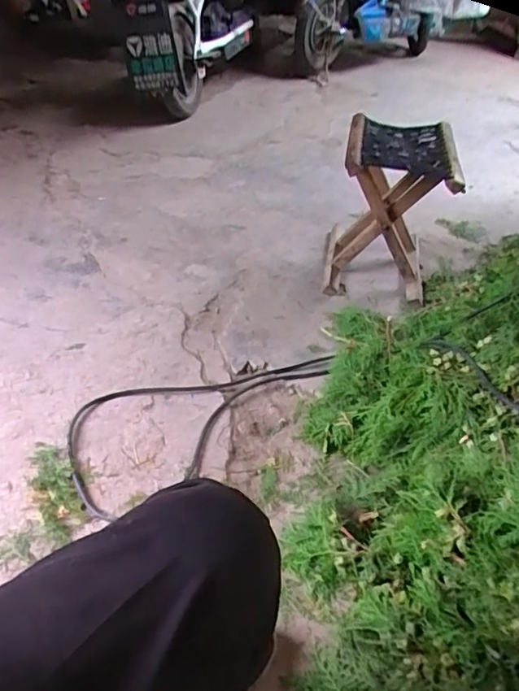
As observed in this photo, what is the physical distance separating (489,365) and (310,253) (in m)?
0.642

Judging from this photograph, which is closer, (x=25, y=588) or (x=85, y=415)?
(x=25, y=588)

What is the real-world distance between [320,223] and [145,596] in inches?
53.66

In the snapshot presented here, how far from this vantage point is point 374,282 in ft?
4.267

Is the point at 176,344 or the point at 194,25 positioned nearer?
the point at 176,344

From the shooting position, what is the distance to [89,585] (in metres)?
0.289

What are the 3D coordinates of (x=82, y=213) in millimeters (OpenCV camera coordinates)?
(-500, -374, 1456)

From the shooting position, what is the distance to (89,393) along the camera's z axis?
95.3 cm

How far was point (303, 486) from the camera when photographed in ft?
2.890

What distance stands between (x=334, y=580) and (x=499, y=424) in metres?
0.339

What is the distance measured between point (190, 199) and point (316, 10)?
1.564m

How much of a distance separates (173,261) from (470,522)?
929mm

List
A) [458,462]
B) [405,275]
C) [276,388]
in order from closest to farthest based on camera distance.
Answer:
[458,462] < [276,388] < [405,275]

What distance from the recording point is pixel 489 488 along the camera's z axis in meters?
0.715

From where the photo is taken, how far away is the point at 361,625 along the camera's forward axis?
652 mm

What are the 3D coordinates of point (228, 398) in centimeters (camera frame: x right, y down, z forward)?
(-5.8, 10.2, 98.5)

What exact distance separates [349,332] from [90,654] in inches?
37.00

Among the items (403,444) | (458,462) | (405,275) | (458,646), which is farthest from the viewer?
(405,275)

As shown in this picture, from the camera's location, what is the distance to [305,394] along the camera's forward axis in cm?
102.3

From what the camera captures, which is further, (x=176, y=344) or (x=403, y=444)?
(x=176, y=344)

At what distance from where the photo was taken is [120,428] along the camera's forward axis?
90.8 cm

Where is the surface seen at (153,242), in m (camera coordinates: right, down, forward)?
(-0.280, -0.271, 1.357)

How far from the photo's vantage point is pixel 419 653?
605 mm
